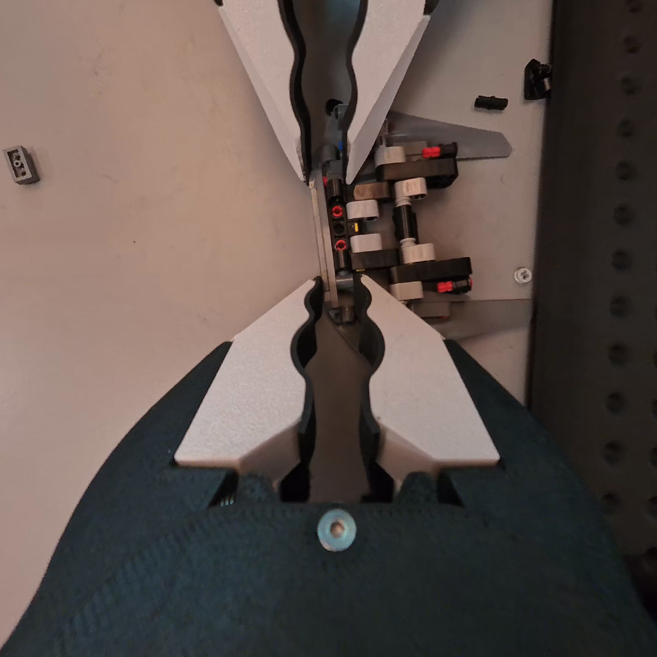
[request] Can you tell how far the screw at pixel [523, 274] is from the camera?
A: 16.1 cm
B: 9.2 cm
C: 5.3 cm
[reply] A: 16.1 cm
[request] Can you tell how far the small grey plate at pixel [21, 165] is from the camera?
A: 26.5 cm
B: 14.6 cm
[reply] B: 14.6 cm
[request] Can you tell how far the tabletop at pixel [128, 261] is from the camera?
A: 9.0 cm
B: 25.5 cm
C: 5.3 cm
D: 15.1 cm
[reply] D: 15.1 cm
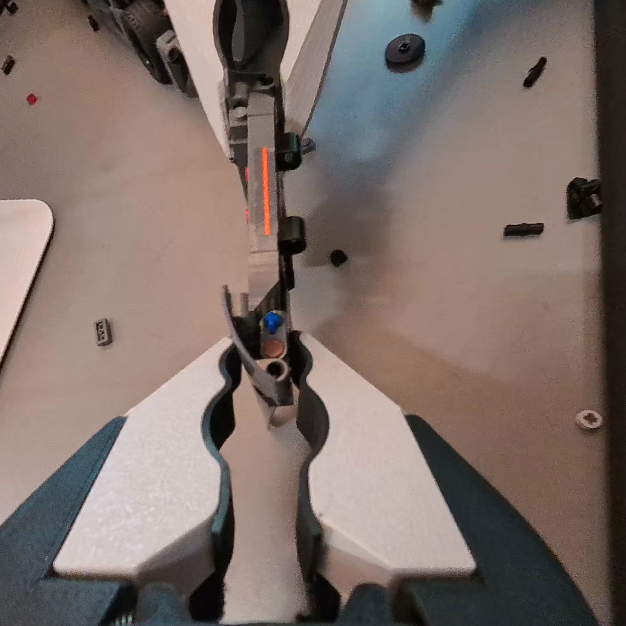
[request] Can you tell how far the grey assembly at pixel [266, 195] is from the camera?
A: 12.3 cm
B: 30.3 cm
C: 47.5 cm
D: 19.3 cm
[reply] A: 12.3 cm
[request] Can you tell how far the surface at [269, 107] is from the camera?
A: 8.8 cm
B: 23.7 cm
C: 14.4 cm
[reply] C: 14.4 cm
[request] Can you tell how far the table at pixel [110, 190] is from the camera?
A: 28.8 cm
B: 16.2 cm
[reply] A: 28.8 cm
